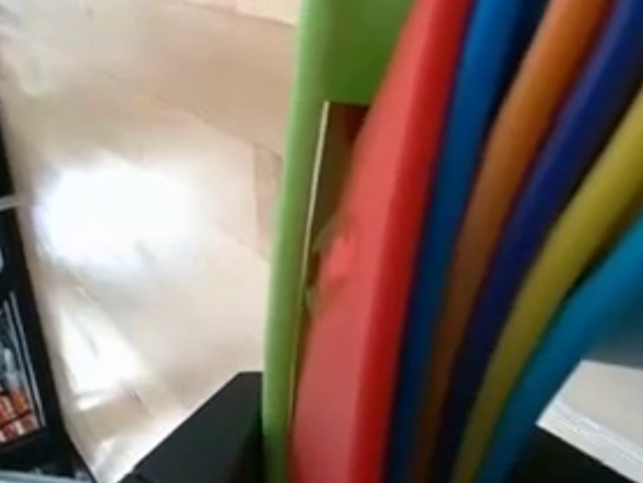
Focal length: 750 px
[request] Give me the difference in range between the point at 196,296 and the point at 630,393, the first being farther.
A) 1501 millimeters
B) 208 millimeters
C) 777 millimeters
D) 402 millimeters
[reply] B) 208 millimeters
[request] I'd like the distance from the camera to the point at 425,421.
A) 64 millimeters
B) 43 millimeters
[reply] A) 64 millimeters
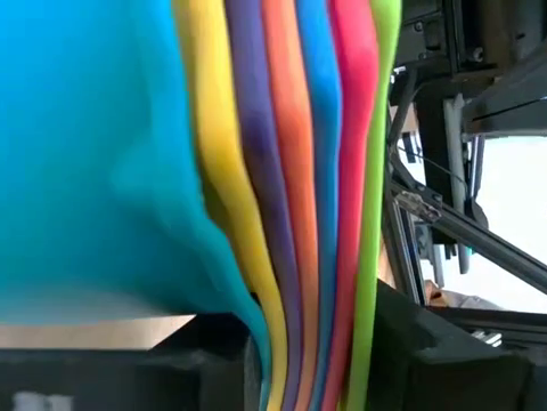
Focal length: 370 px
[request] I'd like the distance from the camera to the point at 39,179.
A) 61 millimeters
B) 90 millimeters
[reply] A) 61 millimeters
